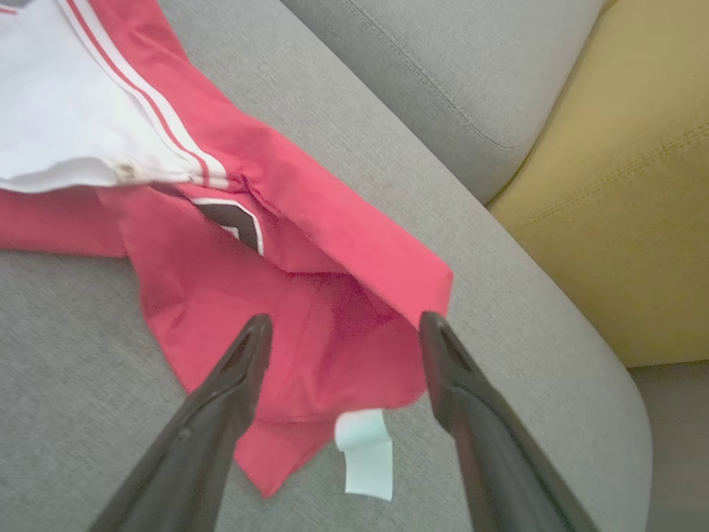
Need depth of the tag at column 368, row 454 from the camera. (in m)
Around 0.175 metres.
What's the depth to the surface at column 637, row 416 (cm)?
Looks like 37.3 centimetres.
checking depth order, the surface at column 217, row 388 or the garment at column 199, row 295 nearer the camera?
The surface at column 217, row 388, it seems.
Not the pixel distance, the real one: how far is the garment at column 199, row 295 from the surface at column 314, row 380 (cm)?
roughly 7.8 centimetres
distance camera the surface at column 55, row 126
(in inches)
Somewhere near 6.8 inches.
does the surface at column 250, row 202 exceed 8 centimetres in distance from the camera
Yes
